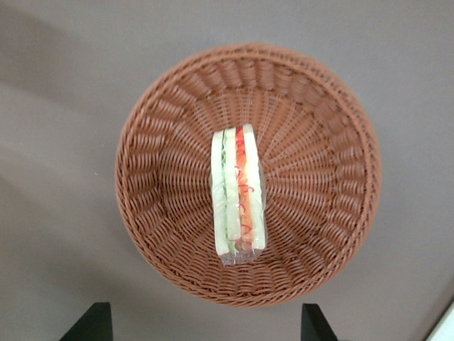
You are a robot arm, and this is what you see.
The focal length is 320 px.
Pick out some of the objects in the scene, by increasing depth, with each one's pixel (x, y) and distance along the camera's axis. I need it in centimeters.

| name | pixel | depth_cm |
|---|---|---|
| wrapped sandwich | [237, 195] | 31.4 |
| brown wicker basket | [319, 150] | 38.3 |

